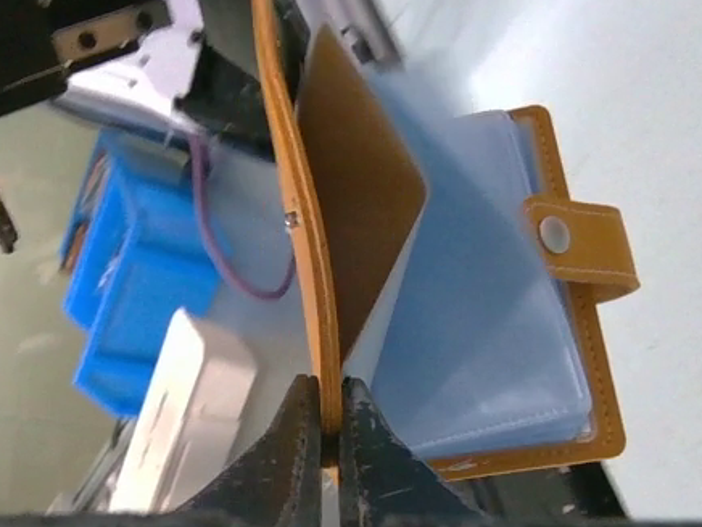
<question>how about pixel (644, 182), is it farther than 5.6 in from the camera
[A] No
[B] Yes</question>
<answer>[B] Yes</answer>
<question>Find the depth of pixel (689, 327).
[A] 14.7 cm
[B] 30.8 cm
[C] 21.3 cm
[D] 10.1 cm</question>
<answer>[B] 30.8 cm</answer>
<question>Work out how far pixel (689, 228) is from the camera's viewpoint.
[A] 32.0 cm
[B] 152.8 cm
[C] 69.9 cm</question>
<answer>[A] 32.0 cm</answer>
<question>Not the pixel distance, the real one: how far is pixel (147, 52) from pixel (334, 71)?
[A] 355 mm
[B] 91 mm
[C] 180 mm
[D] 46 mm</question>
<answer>[A] 355 mm</answer>
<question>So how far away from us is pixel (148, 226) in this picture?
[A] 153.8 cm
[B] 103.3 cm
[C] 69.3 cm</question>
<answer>[C] 69.3 cm</answer>
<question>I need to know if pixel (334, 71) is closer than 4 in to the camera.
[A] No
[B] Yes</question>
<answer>[A] No</answer>
